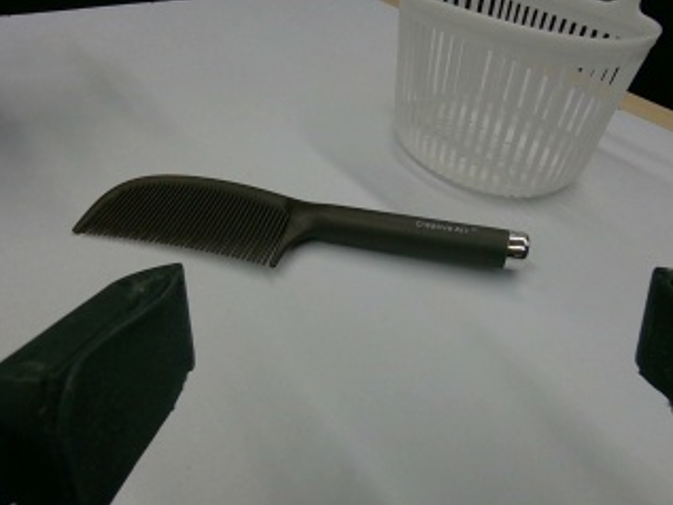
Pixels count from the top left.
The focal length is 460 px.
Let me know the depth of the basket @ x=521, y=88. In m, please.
I'd say 0.213 m.
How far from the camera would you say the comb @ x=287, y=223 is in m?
0.229 m.
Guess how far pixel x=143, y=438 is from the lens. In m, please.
Maybe 0.070 m.
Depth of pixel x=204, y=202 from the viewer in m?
It's roughly 0.244 m from the lens.
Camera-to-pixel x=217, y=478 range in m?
It's roughly 0.152 m from the lens.
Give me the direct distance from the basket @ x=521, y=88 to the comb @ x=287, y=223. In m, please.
0.130 m or so.
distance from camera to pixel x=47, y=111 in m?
It's roughly 0.325 m from the lens.
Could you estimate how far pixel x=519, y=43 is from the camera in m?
Roughly 0.200 m from the viewpoint.
